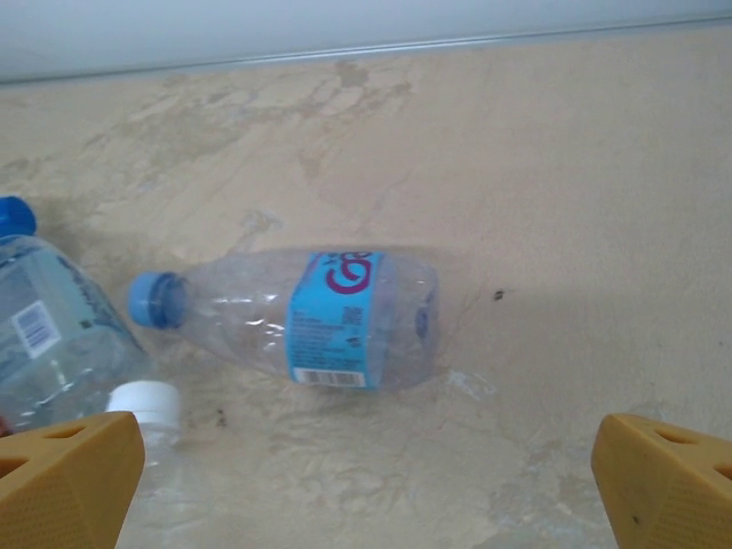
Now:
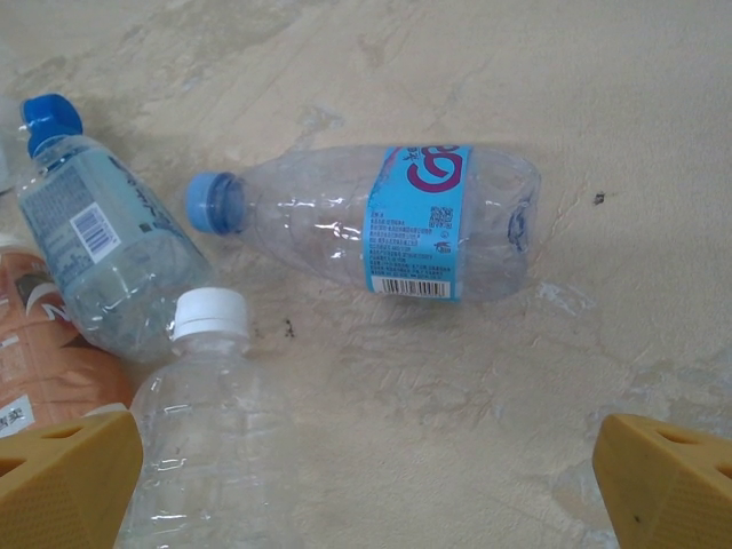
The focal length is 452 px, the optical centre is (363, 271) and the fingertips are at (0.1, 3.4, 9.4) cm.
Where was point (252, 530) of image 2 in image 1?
out of view
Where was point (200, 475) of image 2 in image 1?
out of view
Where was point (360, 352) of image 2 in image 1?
[287, 440]
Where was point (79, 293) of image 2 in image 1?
[13, 388]
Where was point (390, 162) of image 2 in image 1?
[312, 267]
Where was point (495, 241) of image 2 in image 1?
[401, 336]
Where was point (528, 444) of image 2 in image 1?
[438, 525]
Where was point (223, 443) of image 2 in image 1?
[147, 538]
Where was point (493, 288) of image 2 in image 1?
[406, 377]
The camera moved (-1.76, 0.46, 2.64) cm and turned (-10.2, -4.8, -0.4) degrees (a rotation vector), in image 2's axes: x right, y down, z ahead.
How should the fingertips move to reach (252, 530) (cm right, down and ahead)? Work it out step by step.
Match in image 1: out of view, so can't triangulate
Depth ≈ 14.4 cm
Right of the camera = (x - centre x) * depth / focal length = (252 - 363) * 14.4 / 452 = -3.5 cm
Down from the camera = (y - centre y) * depth / focal length = (530 - 271) * 14.4 / 452 = 8.3 cm
Offset = (right, down, depth) - fingertips = (-3.5, 8.3, 14.4) - (0.1, 3.4, 9.4) = (-3.6, 4.9, 5.0) cm
Would the fingertips close on that exact spot? no
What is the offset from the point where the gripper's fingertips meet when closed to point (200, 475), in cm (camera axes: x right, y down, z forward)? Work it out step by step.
Match in image 1: out of view, so can't triangulate
Depth ≈ 14.7 cm
Right of the camera = (x - centre x) * depth / focal length = (200 - 363) * 14.7 / 452 = -5.3 cm
Down from the camera = (y - centre y) * depth / focal length = (475 - 271) * 14.7 / 452 = 6.6 cm
Offset = (right, down, depth) - fingertips = (-5.3, 6.6, 14.7) - (0.1, 3.4, 9.4) = (-5.4, 3.2, 5.3) cm
Would the fingertips close on that exact spot? no
